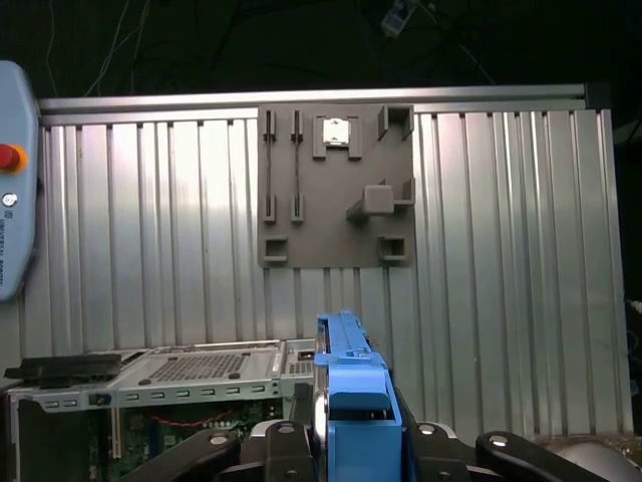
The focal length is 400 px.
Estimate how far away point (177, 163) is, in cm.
52.8
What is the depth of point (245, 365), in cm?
40.6
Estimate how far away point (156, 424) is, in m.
0.496
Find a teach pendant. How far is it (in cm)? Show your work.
Location: (16, 181)
Endpoints: (19, 66), (19, 289)
Span in the image = 289 - 66 = 223 px
Real span ≈ 27.8 cm
Distance from the camera = focal length × real span / span in the image = 400 × 27.8 / 223 = 49.9 cm
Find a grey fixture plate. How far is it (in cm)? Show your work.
Location: (336, 185)
Endpoints: (336, 105), (336, 267)
Span in the image = 267 - 105 = 162 px
Real span ≈ 21.4 cm
Distance from the camera = focal length × real span / span in the image = 400 × 21.4 / 162 = 52.8 cm
